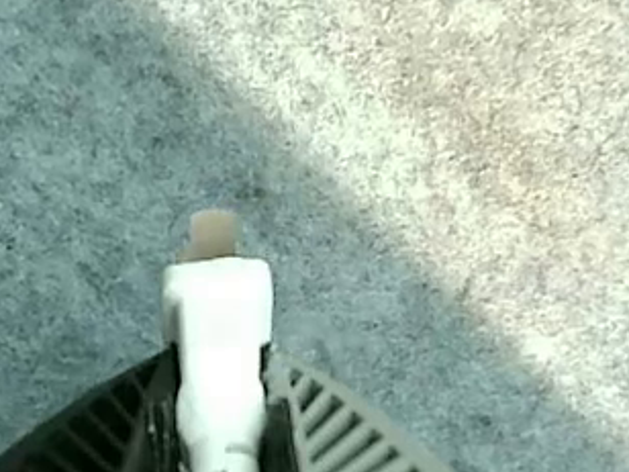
The white plug at (213, 354) or the spot at (583, 223), which one's closer? Answer in a sentence.
The white plug at (213, 354) is nearer the lens.
Please report the distance between the lens and the spot at (184, 92). (Unit: centimetres) Tell me briefly.
Looks like 17.3 centimeters.
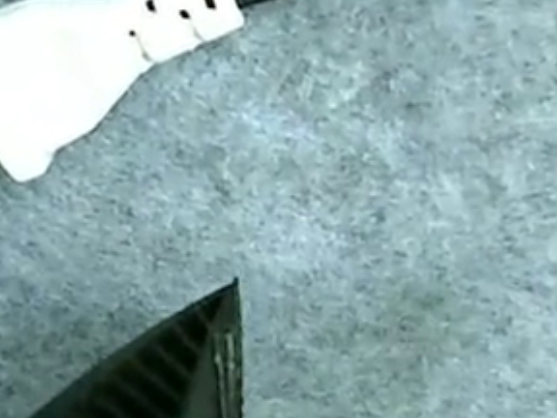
The spot at (339, 260) or the large white plug at (45, 72), which one's closer? Answer in a sentence.
The large white plug at (45, 72) is nearer the lens.
Please report the distance between the lens and the spot at (107, 262). (Unit: centimetres) Tell me briefly.
Looks like 14.3 centimeters.
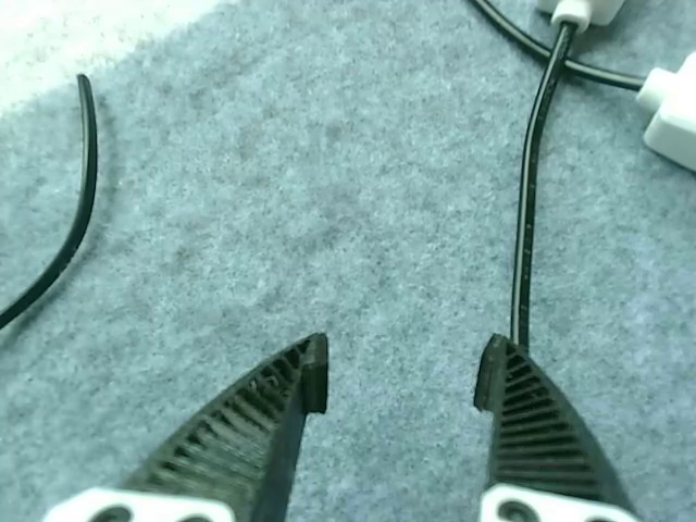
Please report the distance between the lens and the spot at (623, 208). (Unit: centimetres) Tell me briefly.
Looks like 15.5 centimeters.
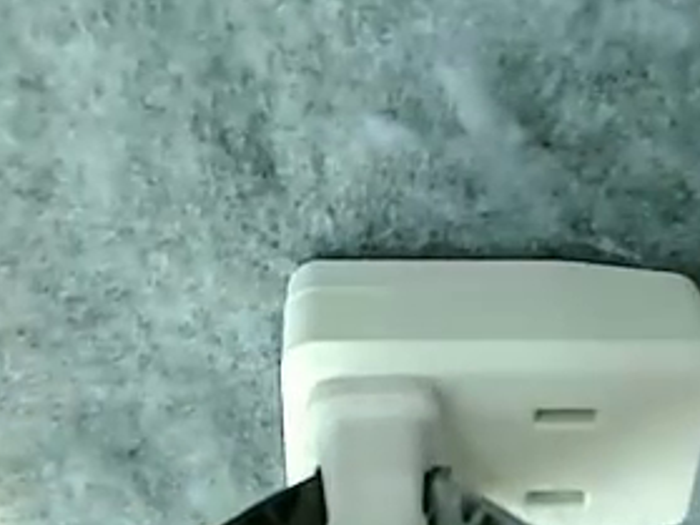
Please report the distance between the lens and the white rectangular outlet socket at (563, 340). (Unit: centimetres) Tell me briefly.
Looks like 12.4 centimeters.
